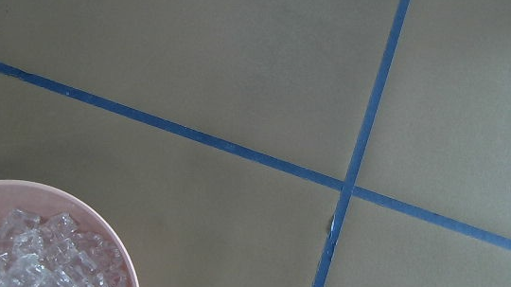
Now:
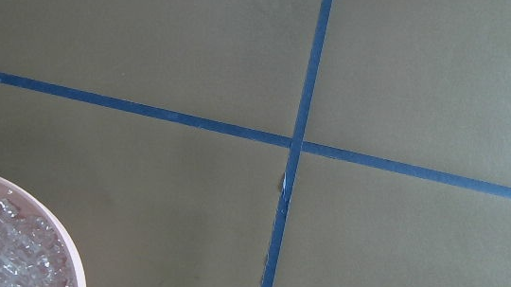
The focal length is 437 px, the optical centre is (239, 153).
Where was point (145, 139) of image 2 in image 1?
[201, 167]
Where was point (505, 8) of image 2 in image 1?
out of view
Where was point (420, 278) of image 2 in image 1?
out of view
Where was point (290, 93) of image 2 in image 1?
[346, 137]
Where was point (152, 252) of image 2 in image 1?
[198, 279]
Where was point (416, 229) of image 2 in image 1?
[457, 285]
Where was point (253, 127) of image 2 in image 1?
[307, 167]
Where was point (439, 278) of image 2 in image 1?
out of view
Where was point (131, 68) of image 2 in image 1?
[194, 96]
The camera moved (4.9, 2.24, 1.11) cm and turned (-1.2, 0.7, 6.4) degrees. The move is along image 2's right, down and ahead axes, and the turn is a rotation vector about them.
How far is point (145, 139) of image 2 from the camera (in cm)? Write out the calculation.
Same point in image 1: (201, 167)
Lens distortion: small
With the camera's turn undone = (201, 167) rotated by (1.2, -0.7, -6.4) degrees = (197, 162)
Disparity in x = 197 - 145 = 52 px
Pixels from centre = 197 - 239 = -42 px
Depth = (focal length * move right - pixels from centre * move ahead) / disparity = (437 * 4.9 - (-42) * 1.11) / 52 = (2141.3 - (-46.62)) / 52 = 2187.92 / 52 = 42.1 cm
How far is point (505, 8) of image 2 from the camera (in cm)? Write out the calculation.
Same point in image 1: out of view, so can't triangulate
Depth by eye: about 45.0 cm
